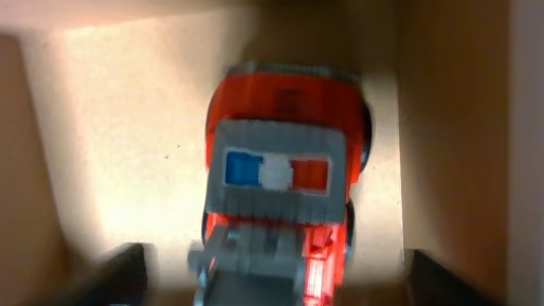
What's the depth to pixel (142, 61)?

By my estimate, pixel (142, 61) is 165 millimetres from the camera.

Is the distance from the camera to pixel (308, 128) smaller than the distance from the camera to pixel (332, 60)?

Yes.

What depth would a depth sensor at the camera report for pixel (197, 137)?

In this image, the depth of pixel (197, 137) is roughly 170 millimetres.

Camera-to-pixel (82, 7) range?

From where the picture was taken, pixel (82, 7) is about 135 millimetres away.

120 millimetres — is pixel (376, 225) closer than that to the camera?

No.

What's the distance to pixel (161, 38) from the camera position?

The camera sees pixel (161, 38) at a depth of 162 millimetres.

